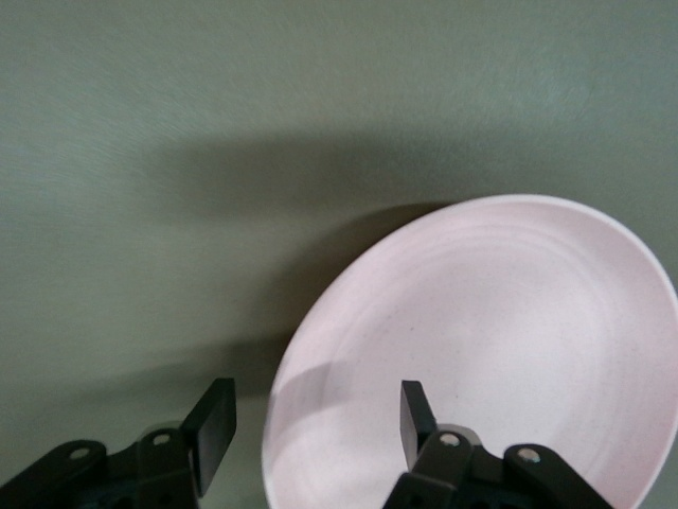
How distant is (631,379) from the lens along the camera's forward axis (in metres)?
0.21

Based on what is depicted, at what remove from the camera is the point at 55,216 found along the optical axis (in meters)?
0.15

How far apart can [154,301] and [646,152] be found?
23.8cm

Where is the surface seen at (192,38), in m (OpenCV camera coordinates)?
(-0.055, -0.080, 0.148)

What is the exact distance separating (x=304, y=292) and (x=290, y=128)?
0.07 meters

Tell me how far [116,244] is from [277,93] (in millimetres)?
86

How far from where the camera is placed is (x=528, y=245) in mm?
186

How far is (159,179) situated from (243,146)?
34 millimetres

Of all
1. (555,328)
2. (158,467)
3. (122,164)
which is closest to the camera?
(158,467)

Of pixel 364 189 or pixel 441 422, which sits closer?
pixel 364 189

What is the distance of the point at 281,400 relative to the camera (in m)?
0.17

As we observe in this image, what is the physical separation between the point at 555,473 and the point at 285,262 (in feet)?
0.39

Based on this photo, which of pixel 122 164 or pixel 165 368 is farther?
pixel 165 368

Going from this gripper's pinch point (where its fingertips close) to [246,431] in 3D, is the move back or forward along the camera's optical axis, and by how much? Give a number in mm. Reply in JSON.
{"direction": "forward", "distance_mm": 25}

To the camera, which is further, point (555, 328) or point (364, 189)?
point (555, 328)

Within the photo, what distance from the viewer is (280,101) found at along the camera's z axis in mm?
159

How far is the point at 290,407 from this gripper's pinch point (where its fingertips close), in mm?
16

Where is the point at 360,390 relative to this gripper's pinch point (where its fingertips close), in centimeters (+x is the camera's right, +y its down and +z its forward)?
(1.9, -0.1, 2.5)

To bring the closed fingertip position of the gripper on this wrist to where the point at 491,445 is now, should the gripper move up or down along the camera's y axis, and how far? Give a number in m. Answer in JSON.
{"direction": "down", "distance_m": 0.035}

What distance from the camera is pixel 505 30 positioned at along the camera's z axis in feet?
0.56

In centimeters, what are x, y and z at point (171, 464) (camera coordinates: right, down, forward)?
(-4.4, 5.2, 10.4)

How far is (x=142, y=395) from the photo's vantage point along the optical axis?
0.574 feet

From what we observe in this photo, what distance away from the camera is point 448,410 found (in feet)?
0.67

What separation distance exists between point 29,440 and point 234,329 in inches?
3.76

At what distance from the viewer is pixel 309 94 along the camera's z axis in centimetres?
16.1

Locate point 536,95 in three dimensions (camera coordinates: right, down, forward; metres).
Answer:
(0.086, -0.072, 0.180)

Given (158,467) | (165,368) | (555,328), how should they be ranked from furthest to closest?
(555,328) → (165,368) → (158,467)
